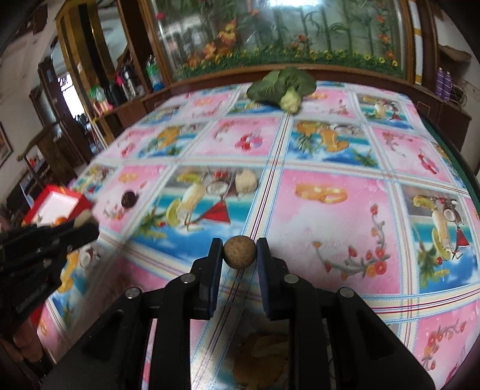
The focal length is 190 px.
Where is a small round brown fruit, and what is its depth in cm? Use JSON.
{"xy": [239, 252], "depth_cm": 10.6}
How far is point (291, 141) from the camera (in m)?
0.235
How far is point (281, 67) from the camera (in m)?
0.859
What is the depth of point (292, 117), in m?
0.290
